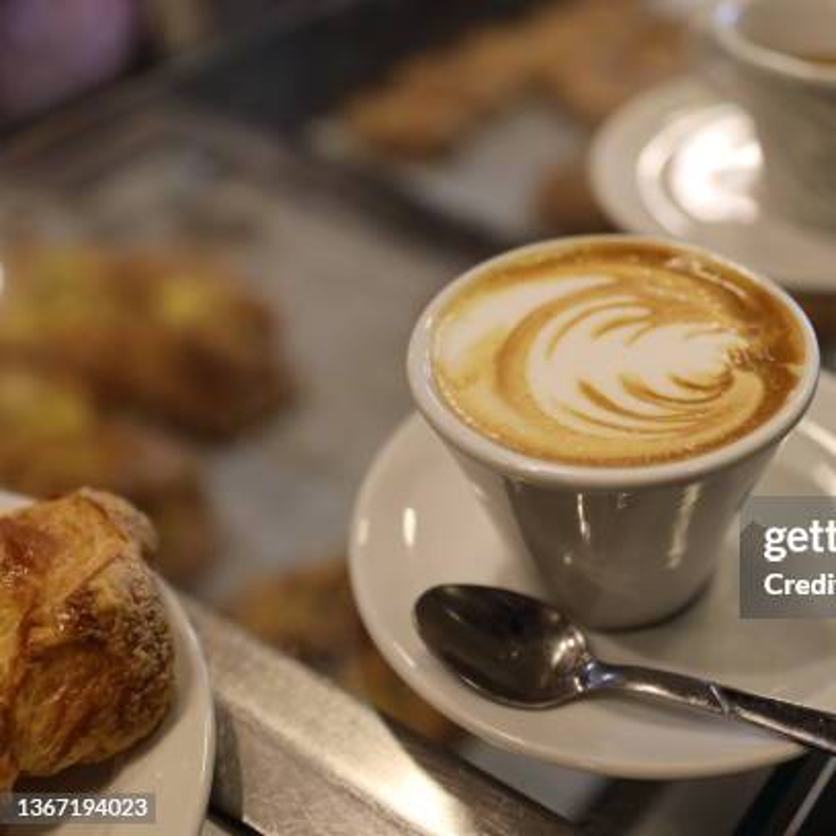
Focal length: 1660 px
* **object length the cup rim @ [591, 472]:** 3.4 inches
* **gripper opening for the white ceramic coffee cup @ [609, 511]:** 3.4 inches
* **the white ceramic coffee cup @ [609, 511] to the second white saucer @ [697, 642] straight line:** 2.1 inches
